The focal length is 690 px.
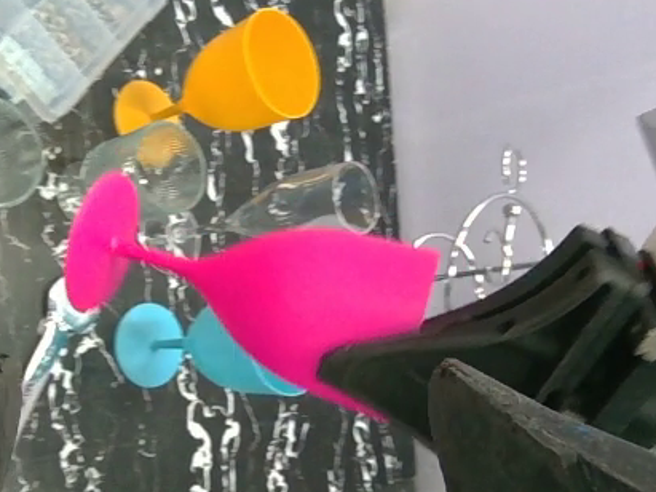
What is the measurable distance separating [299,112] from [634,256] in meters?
0.32

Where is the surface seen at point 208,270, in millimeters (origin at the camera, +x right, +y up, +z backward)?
(-58, -12, -328)

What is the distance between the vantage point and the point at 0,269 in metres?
0.49

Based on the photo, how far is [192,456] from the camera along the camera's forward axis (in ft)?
2.03

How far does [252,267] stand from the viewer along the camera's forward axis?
0.32 metres

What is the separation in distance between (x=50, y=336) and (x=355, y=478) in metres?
0.43

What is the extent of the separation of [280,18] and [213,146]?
7.47 inches

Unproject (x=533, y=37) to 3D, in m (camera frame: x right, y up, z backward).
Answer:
(0.247, 0.253, -0.901)

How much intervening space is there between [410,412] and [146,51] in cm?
47.5

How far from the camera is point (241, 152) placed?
0.72 m

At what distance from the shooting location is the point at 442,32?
38.61 inches

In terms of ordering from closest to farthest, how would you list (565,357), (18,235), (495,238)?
(565,357)
(18,235)
(495,238)

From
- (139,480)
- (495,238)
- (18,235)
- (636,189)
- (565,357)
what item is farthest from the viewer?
(495,238)

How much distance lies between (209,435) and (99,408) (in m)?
0.13

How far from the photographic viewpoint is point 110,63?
0.60m

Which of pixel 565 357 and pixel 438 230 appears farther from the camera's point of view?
pixel 438 230

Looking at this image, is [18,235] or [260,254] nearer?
[260,254]

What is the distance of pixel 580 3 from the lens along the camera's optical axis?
0.87 metres

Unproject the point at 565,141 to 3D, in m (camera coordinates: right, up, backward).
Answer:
(0.275, 0.121, -0.864)

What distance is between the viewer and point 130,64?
62.2 cm

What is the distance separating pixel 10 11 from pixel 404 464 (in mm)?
691

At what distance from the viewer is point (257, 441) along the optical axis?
68.8 centimetres

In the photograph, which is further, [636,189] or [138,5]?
[636,189]
